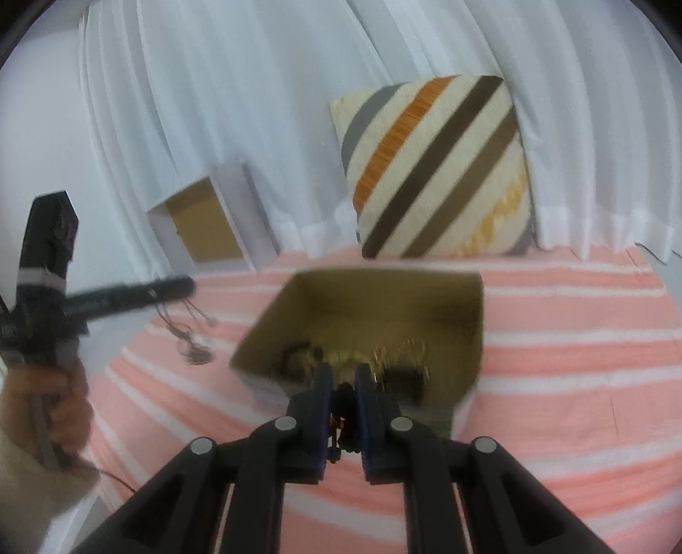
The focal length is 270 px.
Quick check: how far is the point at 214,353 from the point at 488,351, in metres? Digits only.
0.470
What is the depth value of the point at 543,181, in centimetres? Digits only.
39.2
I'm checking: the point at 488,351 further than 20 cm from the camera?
Yes.
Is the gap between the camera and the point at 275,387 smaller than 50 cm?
Yes.
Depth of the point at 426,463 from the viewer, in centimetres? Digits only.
5.3
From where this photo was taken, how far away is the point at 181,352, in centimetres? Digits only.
50.5
